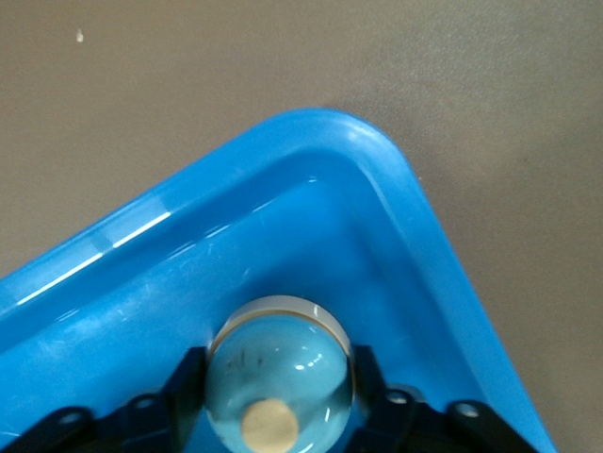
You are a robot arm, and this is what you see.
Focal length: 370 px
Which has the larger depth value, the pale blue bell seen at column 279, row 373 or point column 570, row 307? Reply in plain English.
Point column 570, row 307 is the farther one.
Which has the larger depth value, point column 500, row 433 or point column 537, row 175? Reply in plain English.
Point column 537, row 175 is the farther one.
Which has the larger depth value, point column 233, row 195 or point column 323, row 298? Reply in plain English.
Point column 323, row 298 is the farther one.
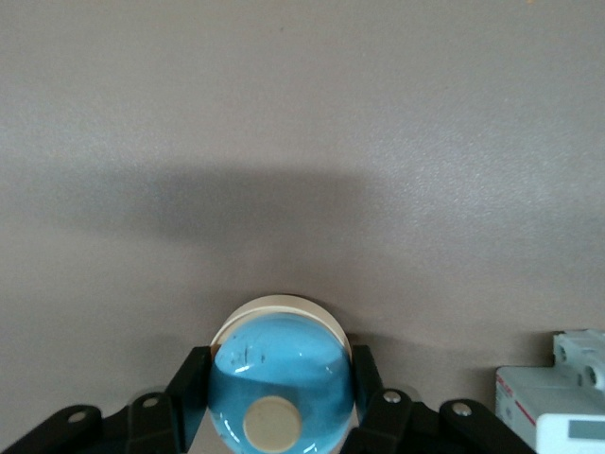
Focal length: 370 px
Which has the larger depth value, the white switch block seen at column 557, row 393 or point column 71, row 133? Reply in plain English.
Point column 71, row 133 is the farther one.
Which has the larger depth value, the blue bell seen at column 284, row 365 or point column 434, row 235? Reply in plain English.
Point column 434, row 235 is the farther one.
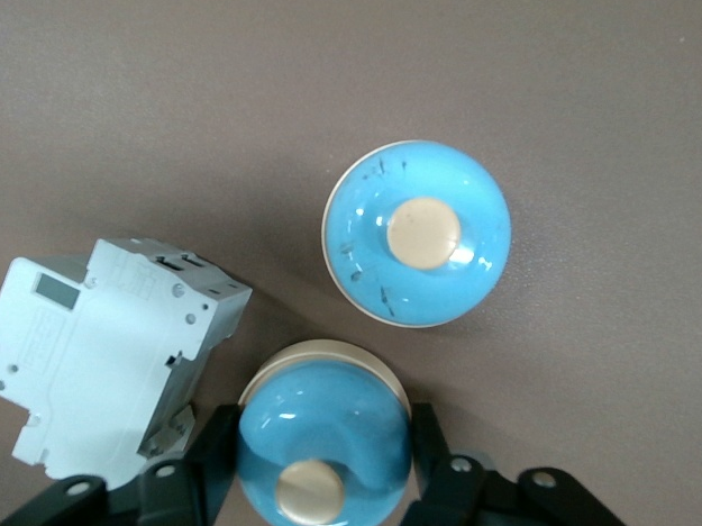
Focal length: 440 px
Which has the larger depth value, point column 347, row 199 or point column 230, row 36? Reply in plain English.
Point column 230, row 36 is the farther one.
